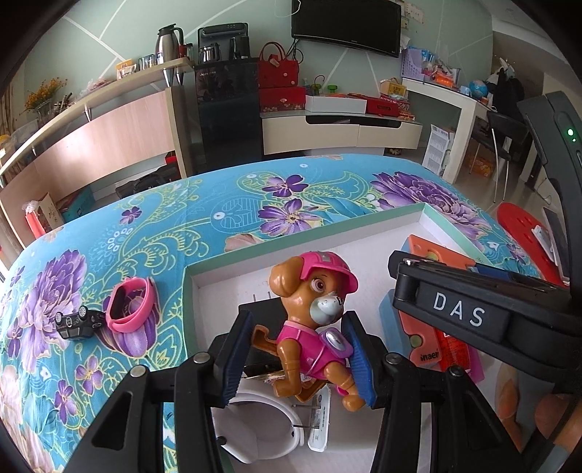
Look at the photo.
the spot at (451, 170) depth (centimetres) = 131.5
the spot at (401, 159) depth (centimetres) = 42.9
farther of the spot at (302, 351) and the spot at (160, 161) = spot at (160, 161)
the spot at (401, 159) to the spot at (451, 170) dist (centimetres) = 137.5
